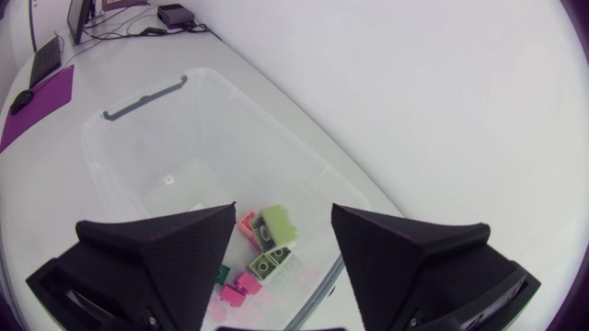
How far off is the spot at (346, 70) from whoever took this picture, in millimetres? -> 432 millimetres
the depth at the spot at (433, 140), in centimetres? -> 34.8 centimetres
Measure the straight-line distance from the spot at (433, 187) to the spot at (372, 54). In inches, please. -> 12.5 inches
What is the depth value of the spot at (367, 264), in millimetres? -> 71 millimetres
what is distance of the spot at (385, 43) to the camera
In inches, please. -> 13.4 inches
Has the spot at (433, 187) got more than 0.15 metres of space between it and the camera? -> yes
